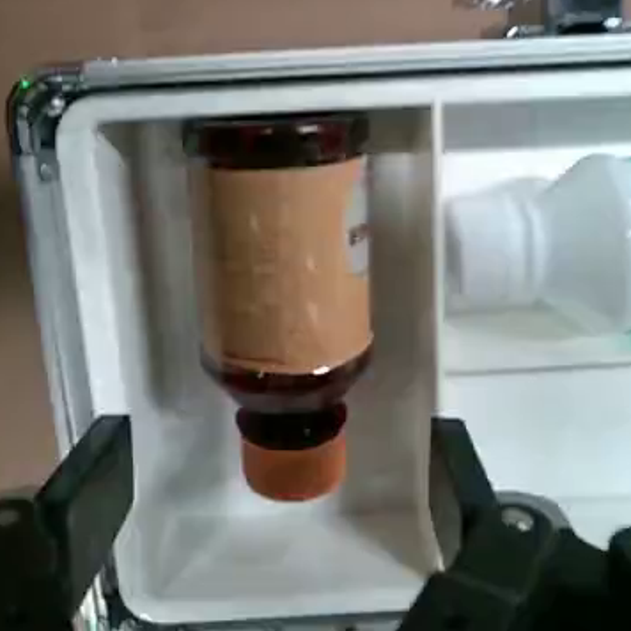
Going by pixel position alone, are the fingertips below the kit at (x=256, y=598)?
No.
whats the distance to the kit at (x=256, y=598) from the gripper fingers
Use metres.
0.059 m in a straight line.
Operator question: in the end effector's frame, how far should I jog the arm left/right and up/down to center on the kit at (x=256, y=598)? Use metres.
The gripper should go 0.009 m to the left and 0.054 m down.
